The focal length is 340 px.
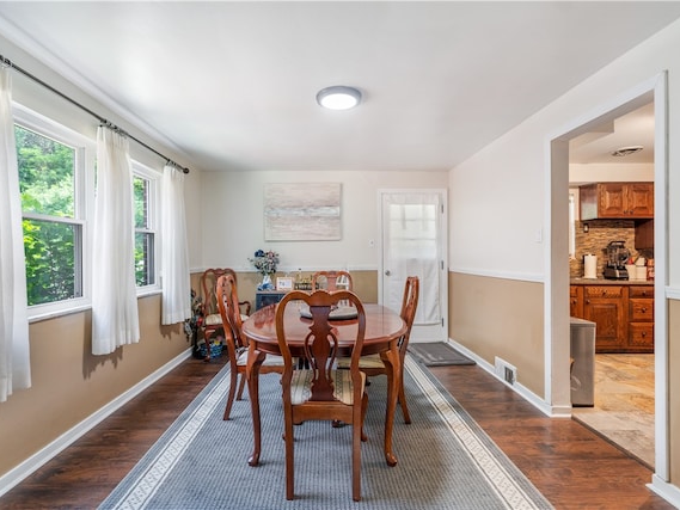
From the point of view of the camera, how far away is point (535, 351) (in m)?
2.71

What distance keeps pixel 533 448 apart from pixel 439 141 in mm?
2663

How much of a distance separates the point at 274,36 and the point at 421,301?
11.9ft

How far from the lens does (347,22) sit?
1.59m

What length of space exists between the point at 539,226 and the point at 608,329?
8.11 feet

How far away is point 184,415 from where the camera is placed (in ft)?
7.95

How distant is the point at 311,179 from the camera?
177 inches

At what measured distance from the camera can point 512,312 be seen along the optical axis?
306cm

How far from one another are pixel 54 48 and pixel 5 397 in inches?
71.4

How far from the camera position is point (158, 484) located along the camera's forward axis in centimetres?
169

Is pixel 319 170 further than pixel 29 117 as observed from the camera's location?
Yes

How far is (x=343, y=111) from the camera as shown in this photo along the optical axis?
8.59 ft

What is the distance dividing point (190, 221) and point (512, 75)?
361 cm

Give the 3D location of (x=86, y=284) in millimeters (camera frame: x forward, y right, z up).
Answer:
(2285, -1764, -207)

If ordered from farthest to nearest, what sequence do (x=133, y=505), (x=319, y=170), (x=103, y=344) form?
(x=319, y=170)
(x=103, y=344)
(x=133, y=505)

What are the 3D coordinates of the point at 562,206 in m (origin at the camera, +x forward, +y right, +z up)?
(2.53, 1.63, 0.36)

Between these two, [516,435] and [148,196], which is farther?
[148,196]

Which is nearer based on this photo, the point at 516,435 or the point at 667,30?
the point at 667,30

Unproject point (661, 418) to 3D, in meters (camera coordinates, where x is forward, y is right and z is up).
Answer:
(1.72, 1.59, -0.81)

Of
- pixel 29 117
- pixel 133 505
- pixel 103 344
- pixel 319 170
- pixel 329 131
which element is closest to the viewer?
pixel 133 505

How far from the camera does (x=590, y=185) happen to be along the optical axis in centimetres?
448

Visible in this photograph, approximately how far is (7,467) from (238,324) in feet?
4.29

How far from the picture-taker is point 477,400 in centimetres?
274
